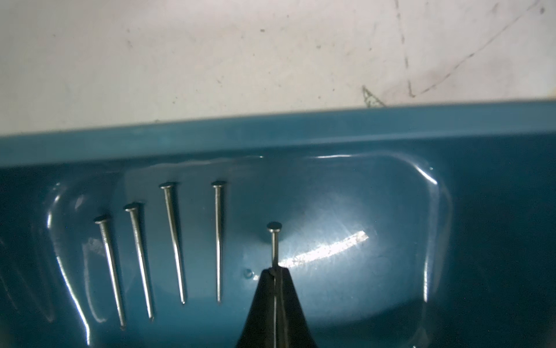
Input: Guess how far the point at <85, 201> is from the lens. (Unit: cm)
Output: 10.5 cm
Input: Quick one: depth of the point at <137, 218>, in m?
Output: 0.108 m
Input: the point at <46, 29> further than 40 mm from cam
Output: yes
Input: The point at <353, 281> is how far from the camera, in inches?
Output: 4.6 in
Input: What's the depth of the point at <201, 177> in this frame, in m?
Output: 0.102 m
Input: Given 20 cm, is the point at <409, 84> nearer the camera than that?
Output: yes
